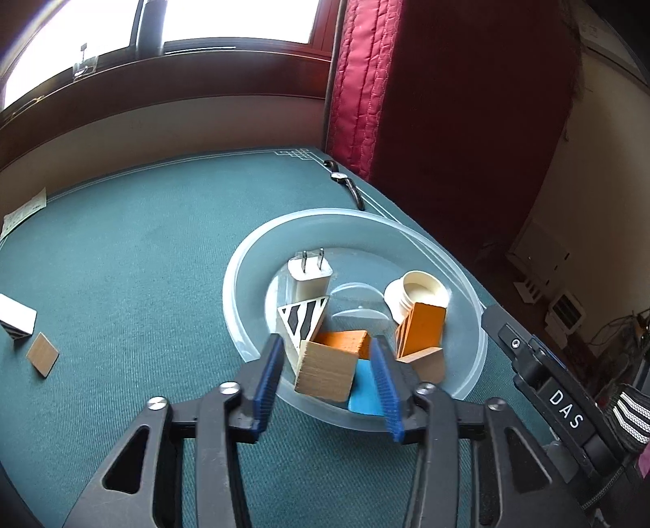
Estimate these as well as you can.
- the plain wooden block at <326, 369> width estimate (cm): 2.9
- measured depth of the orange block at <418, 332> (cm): 17.8
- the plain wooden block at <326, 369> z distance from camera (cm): 11.9
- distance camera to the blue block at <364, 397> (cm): 12.6
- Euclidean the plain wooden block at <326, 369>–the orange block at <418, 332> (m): 0.092
